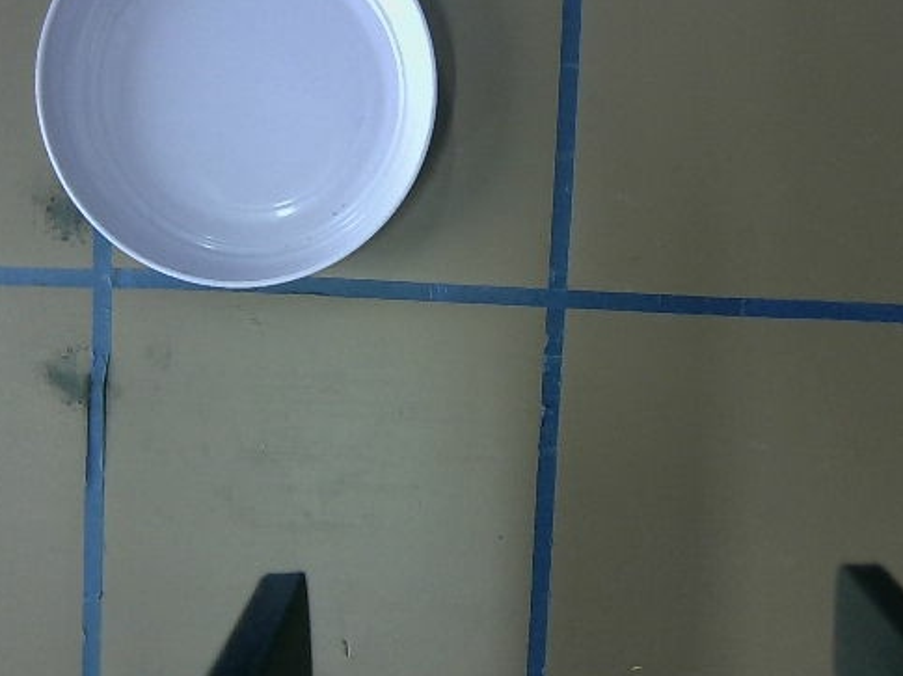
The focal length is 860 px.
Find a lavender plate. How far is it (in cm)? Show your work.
Position in the image: (235, 82)
Edges: (36, 84), (436, 84)
Apparent span = 436 - 36 = 400 px
True span: about 19.9 cm
Depth = focal length * true span / apparent span = 860 * 19.9 / 400 = 42.8 cm
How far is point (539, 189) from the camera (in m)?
0.451
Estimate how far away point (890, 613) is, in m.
0.126
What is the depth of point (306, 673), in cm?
14.1
